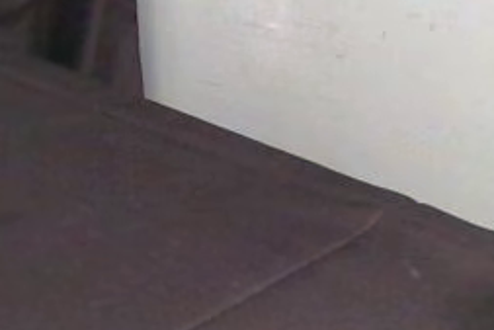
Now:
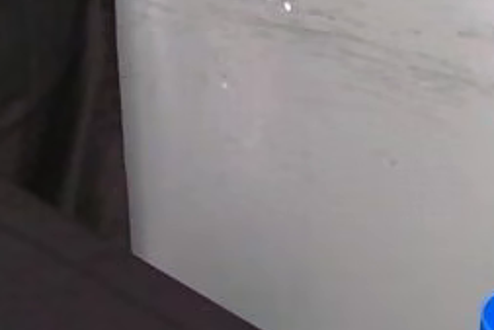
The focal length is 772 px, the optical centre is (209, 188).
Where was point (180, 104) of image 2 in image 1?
out of view
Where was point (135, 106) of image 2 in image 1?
[149, 1]
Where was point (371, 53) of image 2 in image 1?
out of view
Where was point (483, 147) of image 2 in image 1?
out of view
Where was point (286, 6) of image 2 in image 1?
out of view
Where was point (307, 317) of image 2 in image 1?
hidden
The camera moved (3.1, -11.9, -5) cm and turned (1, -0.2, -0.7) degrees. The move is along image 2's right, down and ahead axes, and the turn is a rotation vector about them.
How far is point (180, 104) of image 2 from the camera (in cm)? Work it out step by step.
In image 1: out of view, so can't triangulate
Depth ~ 102.7 cm
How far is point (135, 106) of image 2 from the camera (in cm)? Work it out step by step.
In image 1: (149, 1)
Lens distortion: small
With the camera's turn undone = (149, 1) rotated by (-1, 0.2, 0.7) degrees = (154, 15)
Disparity in y = 15 - 106 = -91 px
Pixels from centre = 15 - 188 = -173 px
Depth = (focal length * move down - pixels from centre * move ahead) / disparity = (772 * (-11.9) - (-173) * (-5)) / (-91) = (-9186.8 - 865) / (-91) = -10051.8 / (-91) = 110.5 cm
